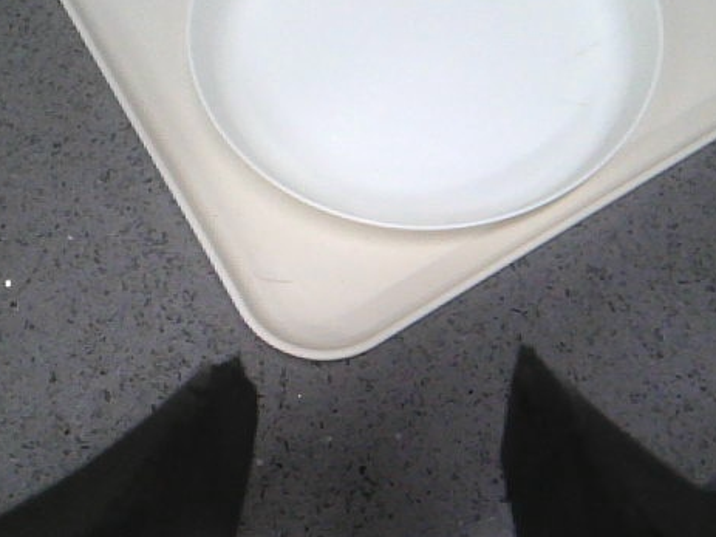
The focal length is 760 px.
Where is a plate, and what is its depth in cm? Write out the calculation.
Position in the image: (415, 67)
Opposite edges: (192, 68), (658, 68)
Apparent span = 658 - 192 = 466 px
Actual span ≈ 17.8 cm
Distance from the camera = focal length · actual span / apparent span = 760 · 17.8 / 466 = 29.0 cm
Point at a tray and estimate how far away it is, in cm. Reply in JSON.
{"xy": [325, 287], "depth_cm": 27.6}
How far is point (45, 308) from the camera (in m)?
0.276
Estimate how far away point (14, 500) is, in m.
0.250
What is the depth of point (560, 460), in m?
0.098
